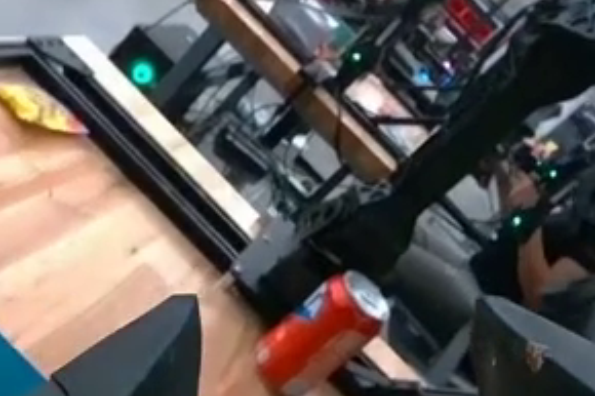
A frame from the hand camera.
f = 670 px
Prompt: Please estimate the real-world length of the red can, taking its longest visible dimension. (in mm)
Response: 135

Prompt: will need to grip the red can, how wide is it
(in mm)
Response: 62

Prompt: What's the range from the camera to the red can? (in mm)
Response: 579

